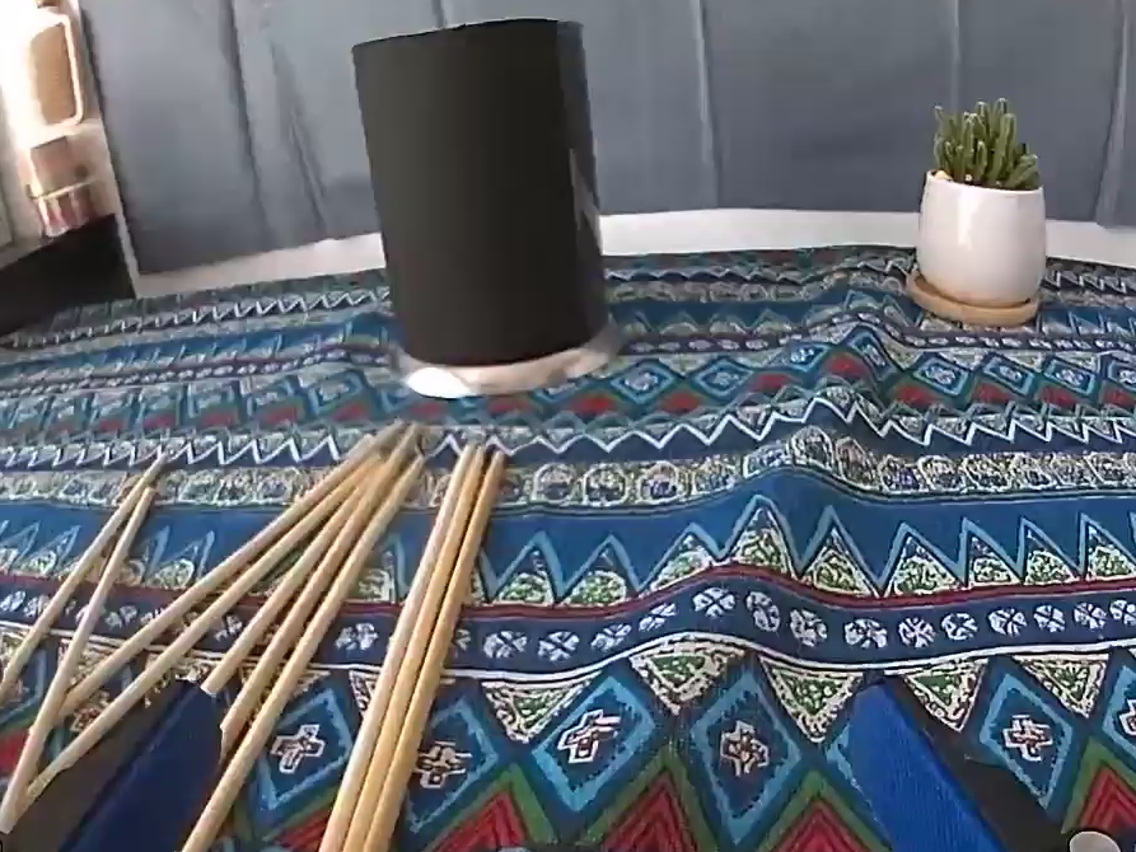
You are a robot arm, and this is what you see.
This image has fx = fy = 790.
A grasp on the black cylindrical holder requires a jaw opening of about 9.8cm.
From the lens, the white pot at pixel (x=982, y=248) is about 35.3cm away.
